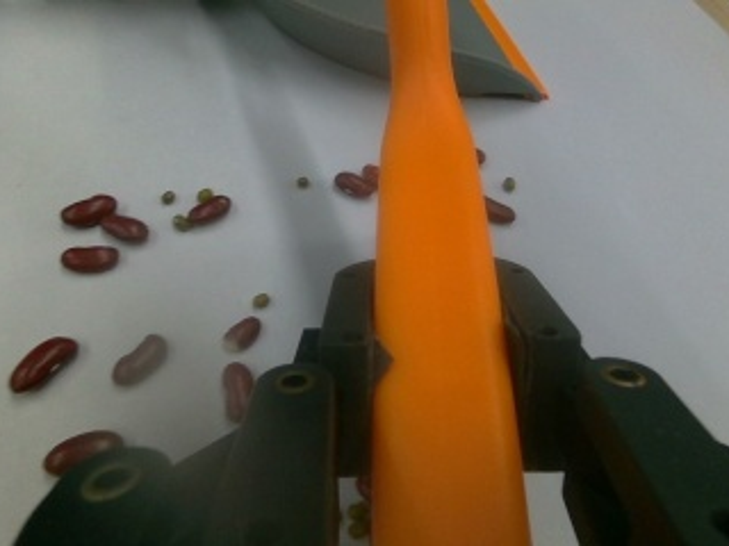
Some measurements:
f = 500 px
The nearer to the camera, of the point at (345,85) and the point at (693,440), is the point at (693,440).
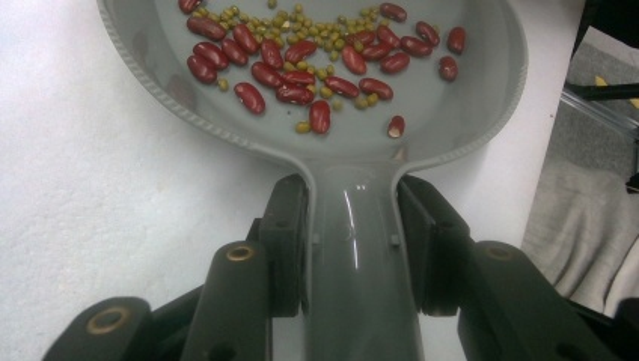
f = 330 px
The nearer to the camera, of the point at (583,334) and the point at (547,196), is the point at (583,334).
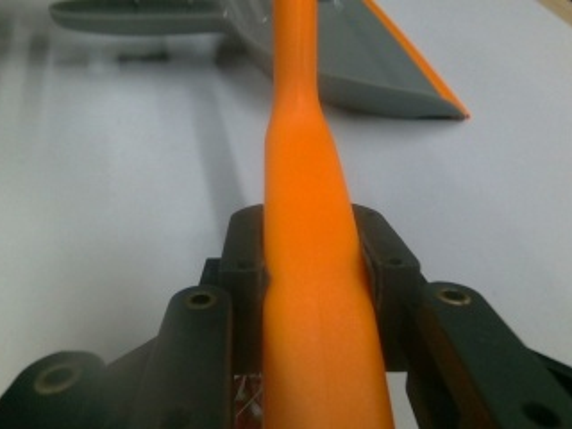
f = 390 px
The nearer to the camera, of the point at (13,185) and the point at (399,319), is the point at (399,319).
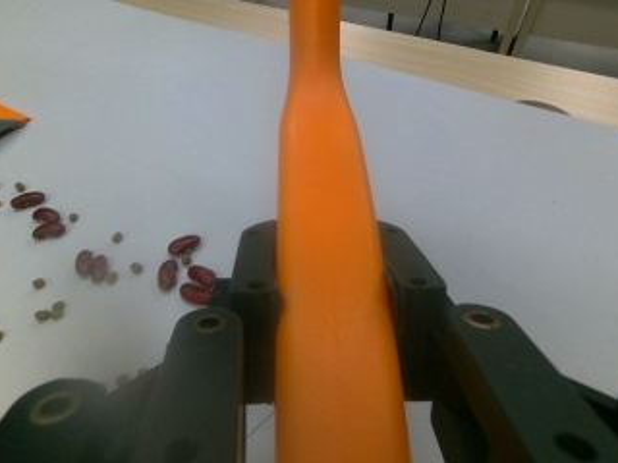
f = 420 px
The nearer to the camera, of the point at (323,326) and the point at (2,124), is the point at (323,326).
